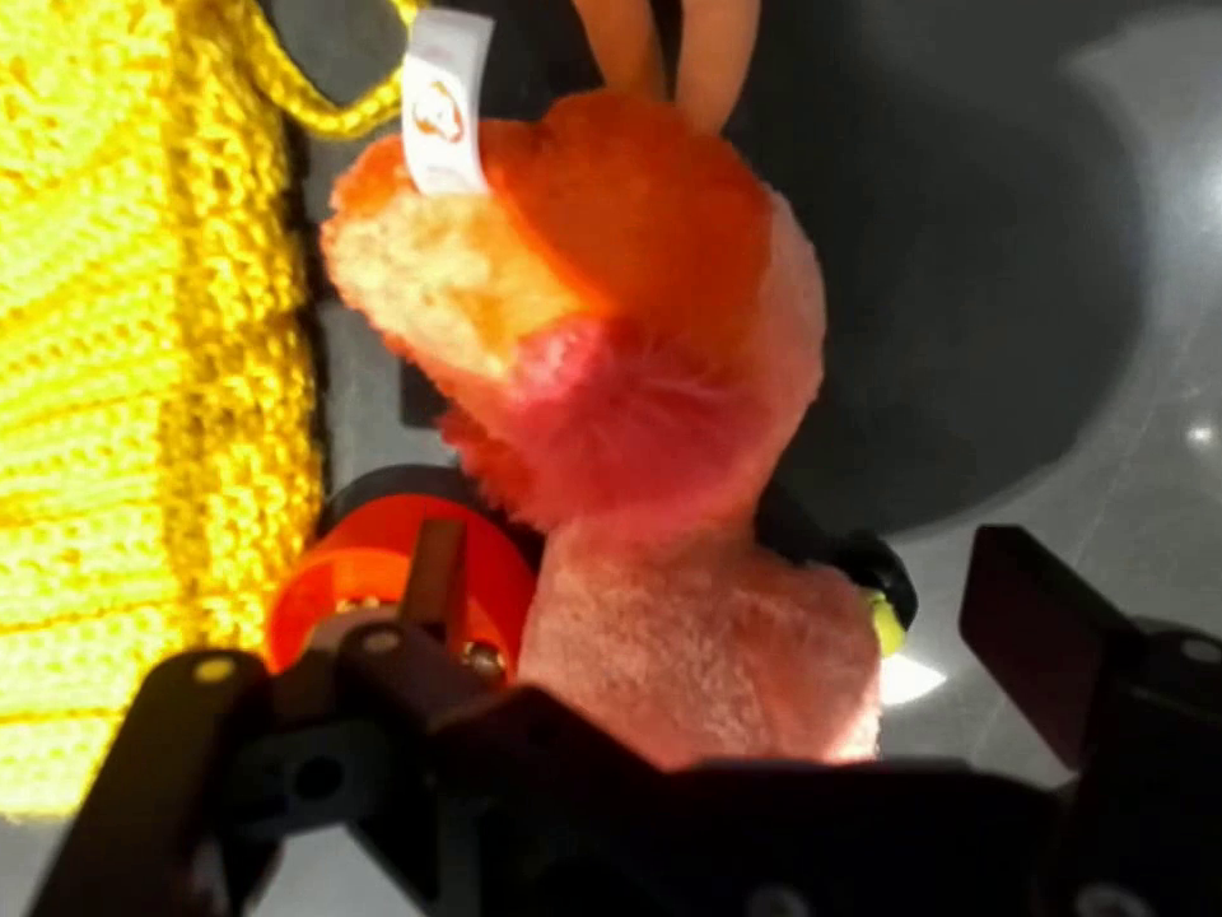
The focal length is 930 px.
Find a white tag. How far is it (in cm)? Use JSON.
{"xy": [449, 36], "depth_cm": 16.4}
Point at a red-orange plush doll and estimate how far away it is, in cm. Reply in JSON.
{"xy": [596, 297], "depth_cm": 17.1}
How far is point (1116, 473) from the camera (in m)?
0.227
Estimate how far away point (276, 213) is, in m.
0.221
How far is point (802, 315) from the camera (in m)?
0.191
